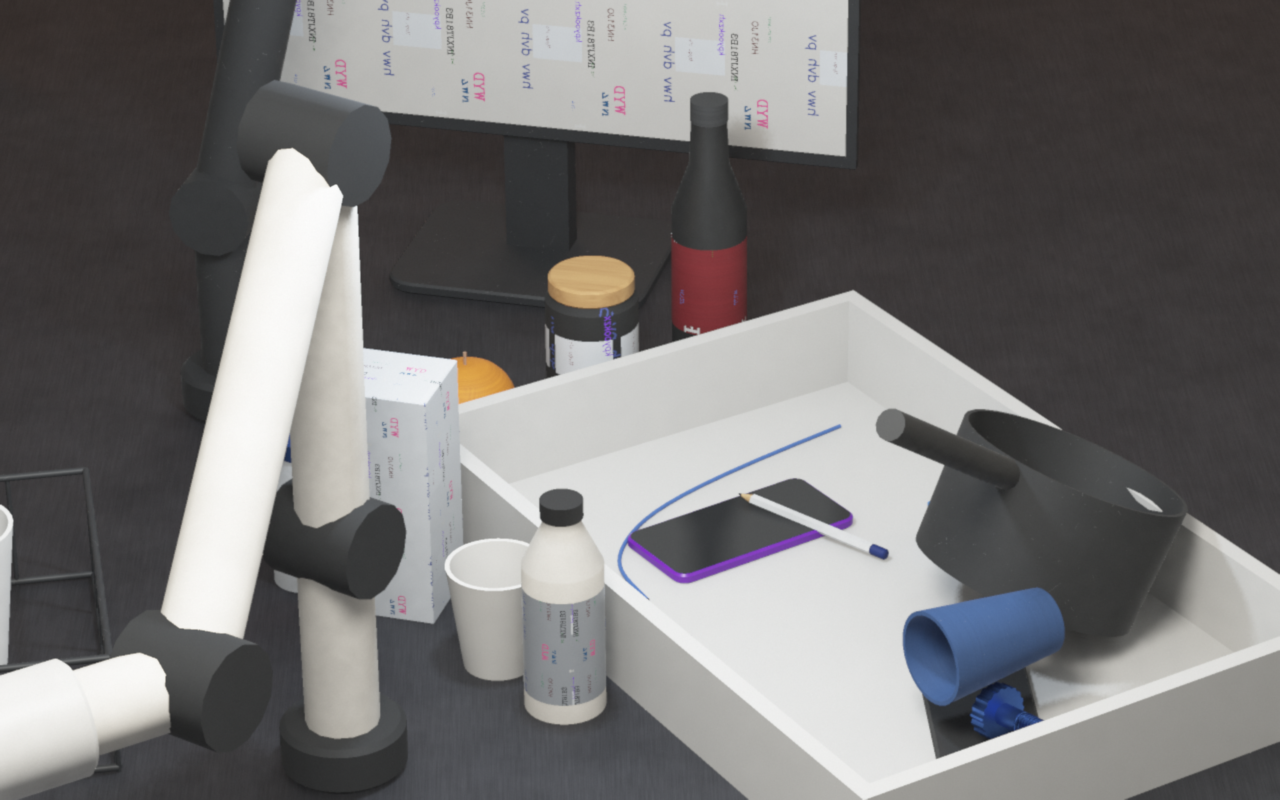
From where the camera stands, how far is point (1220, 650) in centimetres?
278.3

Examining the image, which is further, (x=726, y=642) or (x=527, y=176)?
(x=527, y=176)

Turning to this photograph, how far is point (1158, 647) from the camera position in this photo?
2787 millimetres

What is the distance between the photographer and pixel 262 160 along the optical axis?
8.019ft

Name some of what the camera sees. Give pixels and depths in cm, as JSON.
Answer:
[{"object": "cup", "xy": [979, 641], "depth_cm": 262.6}, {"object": "bolt", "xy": [1000, 711], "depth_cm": 265.2}]

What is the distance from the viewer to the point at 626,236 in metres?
3.369

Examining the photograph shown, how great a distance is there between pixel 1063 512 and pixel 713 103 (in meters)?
0.533

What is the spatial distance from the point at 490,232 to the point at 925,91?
503mm

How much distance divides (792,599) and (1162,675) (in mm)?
276

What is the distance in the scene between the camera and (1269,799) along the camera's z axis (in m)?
2.623

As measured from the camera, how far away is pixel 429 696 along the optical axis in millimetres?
2744

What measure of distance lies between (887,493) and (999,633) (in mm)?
364

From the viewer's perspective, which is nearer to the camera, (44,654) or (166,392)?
(44,654)

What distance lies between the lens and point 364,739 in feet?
8.637

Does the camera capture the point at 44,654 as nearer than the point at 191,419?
Yes

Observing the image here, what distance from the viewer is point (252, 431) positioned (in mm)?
2329

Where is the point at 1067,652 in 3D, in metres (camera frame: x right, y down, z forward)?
(0.301, 0.178, 2.782)

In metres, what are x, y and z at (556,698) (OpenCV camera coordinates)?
(-0.057, 0.204, 2.702)
